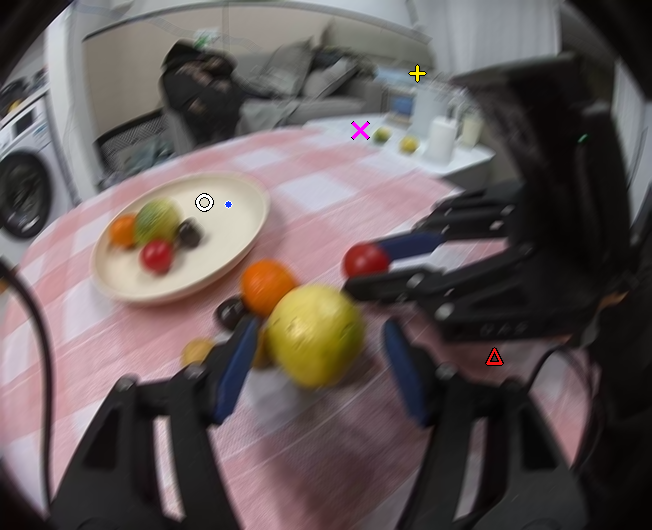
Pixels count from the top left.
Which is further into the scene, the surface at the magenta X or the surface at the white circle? The surface at the magenta X
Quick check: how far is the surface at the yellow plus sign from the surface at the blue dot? 323.6 cm
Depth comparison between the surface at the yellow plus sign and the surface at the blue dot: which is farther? The surface at the yellow plus sign
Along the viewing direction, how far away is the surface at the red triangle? 16.7 cm
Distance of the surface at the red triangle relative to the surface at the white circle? 39.2 cm
